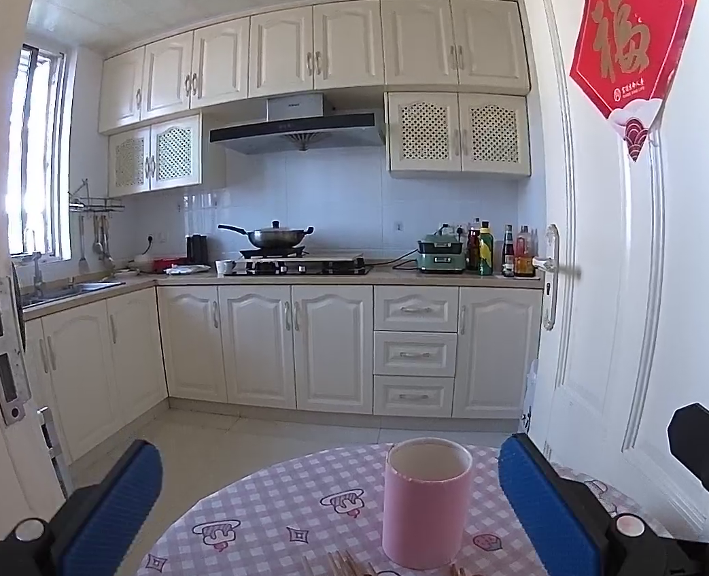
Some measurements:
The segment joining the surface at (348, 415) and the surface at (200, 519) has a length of 1.7 m.
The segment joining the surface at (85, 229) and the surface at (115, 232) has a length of 0.3 m.
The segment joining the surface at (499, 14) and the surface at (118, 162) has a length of 2.5 m.
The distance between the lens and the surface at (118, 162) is 2.4 m.
